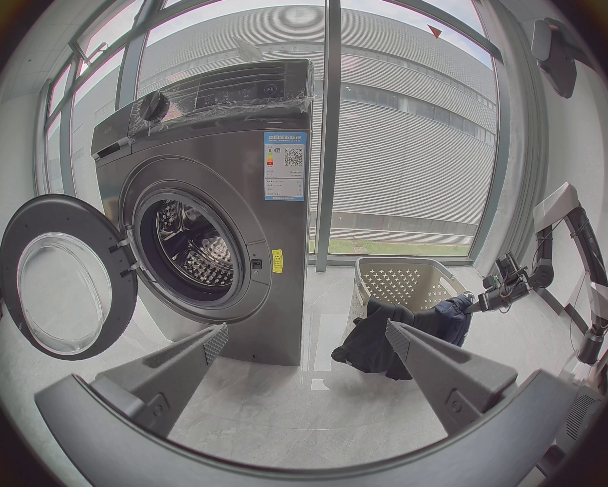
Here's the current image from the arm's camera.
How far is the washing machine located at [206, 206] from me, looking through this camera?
Approximately 293 millimeters.

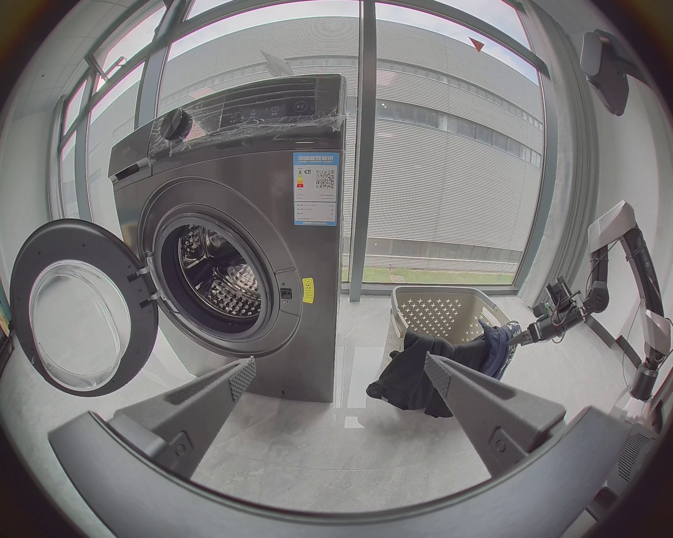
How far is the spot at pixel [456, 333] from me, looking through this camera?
Approximately 660 millimeters.

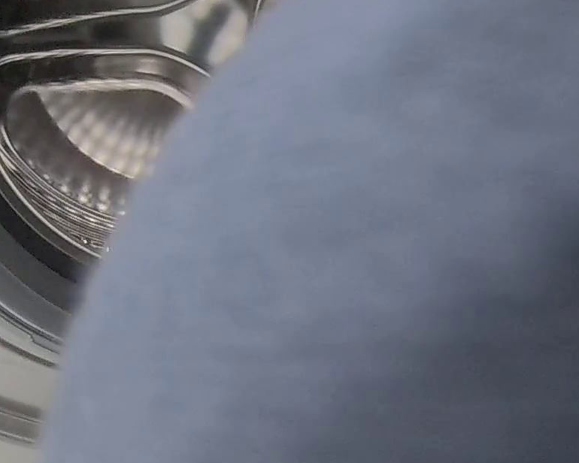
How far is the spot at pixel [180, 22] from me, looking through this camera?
Approximately 386 millimeters.

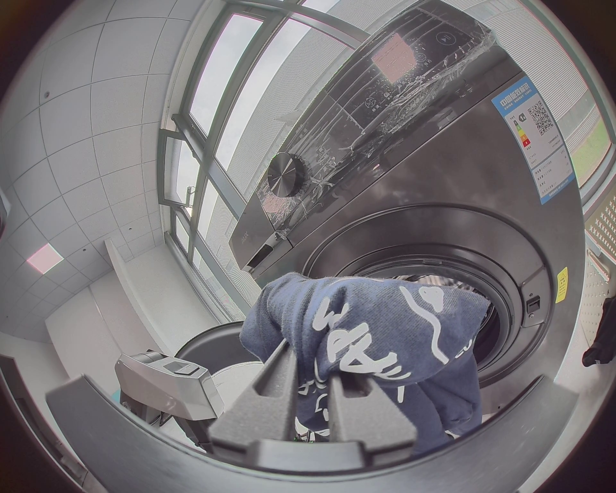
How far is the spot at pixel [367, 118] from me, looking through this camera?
Approximately 130 millimeters.

